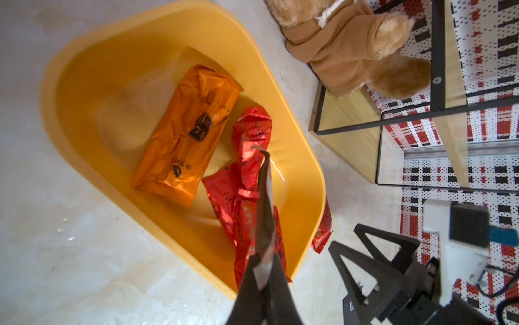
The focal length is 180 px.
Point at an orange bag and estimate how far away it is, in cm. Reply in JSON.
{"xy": [186, 132], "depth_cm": 18.0}
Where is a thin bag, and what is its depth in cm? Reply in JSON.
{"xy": [248, 217], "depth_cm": 18.0}
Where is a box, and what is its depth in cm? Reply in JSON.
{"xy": [112, 84], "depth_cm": 14.7}
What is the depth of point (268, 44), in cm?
27.2
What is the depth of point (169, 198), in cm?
16.5
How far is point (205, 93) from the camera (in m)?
0.188
